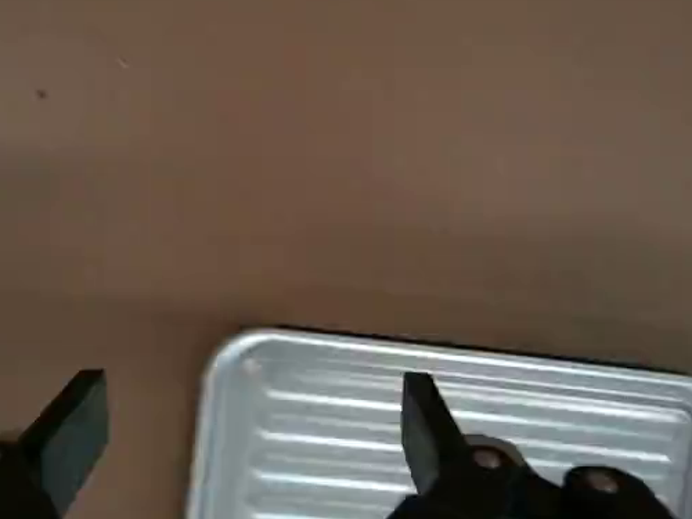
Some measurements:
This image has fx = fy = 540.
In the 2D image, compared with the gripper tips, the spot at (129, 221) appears higher.
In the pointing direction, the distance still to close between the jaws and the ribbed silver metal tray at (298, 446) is 0.087 metres.
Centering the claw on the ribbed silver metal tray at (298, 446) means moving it 0.012 metres right and 0.073 metres down.
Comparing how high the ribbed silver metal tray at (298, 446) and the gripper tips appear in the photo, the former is lower.
